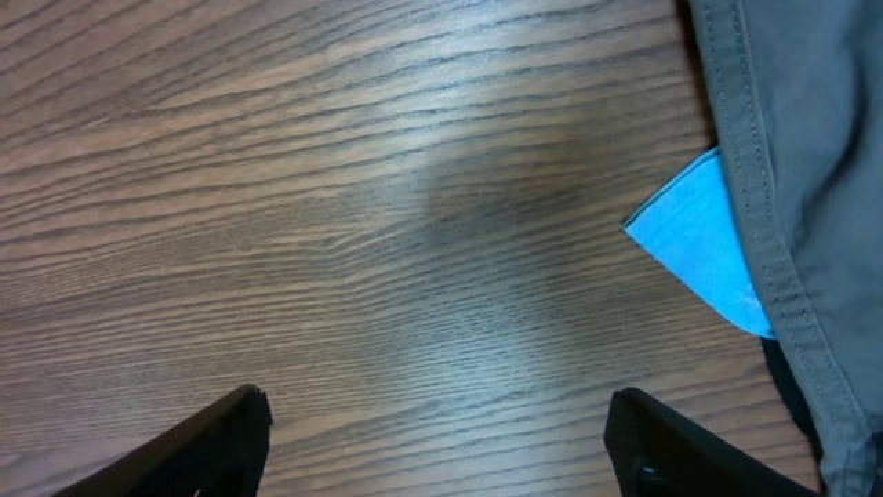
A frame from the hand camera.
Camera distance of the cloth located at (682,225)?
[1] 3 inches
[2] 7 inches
[2] 7 inches
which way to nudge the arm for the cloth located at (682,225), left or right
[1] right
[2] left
[1] right
